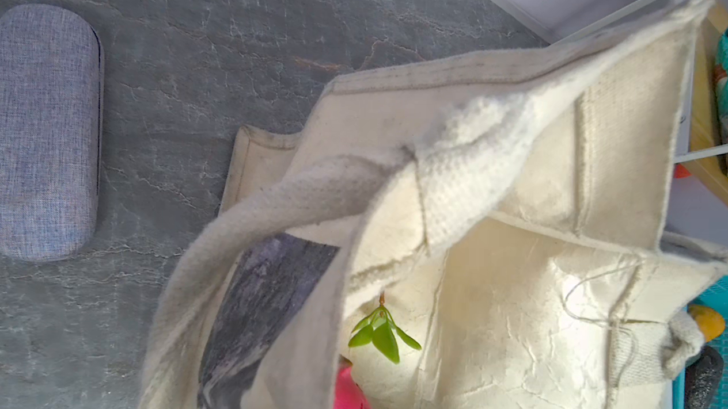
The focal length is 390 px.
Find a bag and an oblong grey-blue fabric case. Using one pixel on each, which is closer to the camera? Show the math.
Bag: at (466, 185), depth ≈ 8.8 cm
Oblong grey-blue fabric case: at (44, 77), depth ≈ 24.9 cm
Depths: 8.8 < 24.9
Closer to the camera: bag
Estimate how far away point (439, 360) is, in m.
0.320
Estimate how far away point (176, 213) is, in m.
0.311
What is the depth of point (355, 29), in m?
0.403
